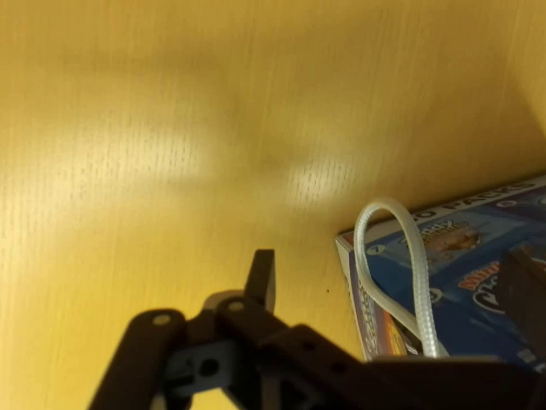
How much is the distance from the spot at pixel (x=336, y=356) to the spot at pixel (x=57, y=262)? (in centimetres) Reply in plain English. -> It's about 32.3cm.
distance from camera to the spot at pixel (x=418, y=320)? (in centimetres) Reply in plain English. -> Looks like 17.6cm.
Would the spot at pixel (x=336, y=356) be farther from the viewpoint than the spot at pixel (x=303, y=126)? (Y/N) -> N.
